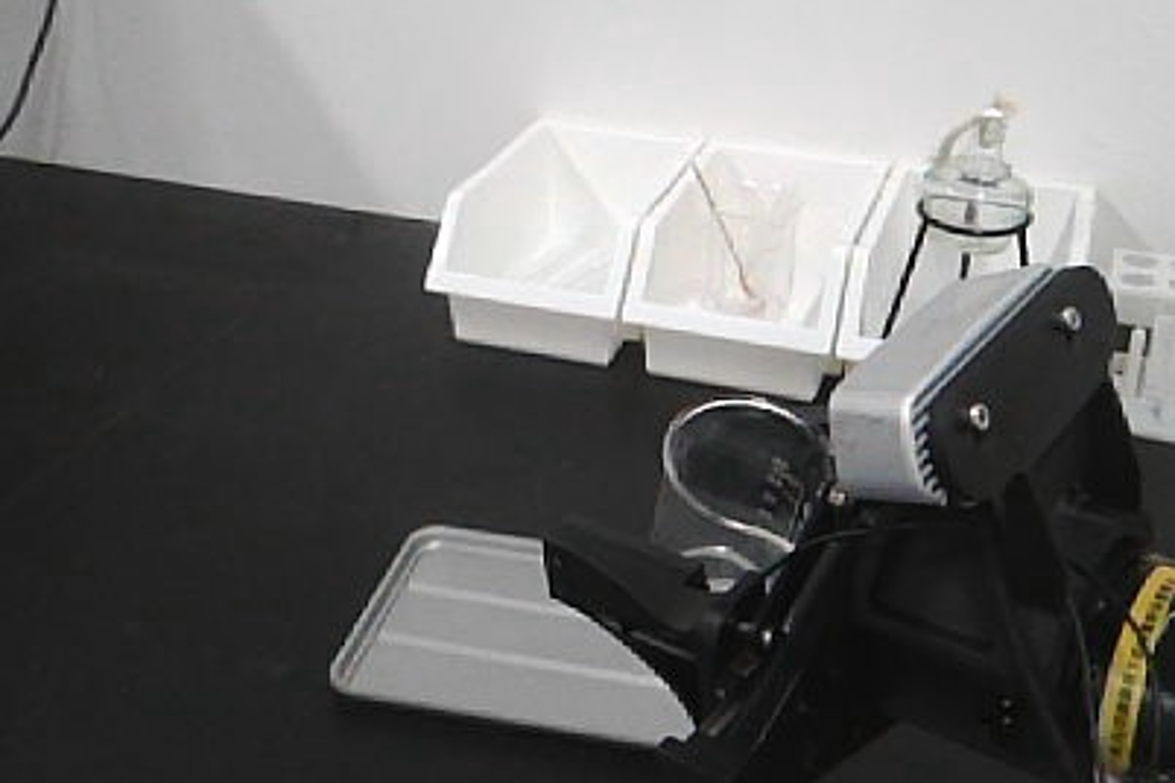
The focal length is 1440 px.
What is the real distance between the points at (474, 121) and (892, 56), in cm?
38.6
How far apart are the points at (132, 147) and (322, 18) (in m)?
0.28
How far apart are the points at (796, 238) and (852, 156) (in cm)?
8.3
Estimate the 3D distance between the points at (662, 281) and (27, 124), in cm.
78.6
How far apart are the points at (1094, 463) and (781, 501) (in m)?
0.10
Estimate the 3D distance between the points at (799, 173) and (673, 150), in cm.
11.2
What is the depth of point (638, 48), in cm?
122.1
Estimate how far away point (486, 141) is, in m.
1.31
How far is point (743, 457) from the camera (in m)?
0.42
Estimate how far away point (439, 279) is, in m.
1.11
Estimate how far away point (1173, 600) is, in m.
0.31
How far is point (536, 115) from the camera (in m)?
1.28
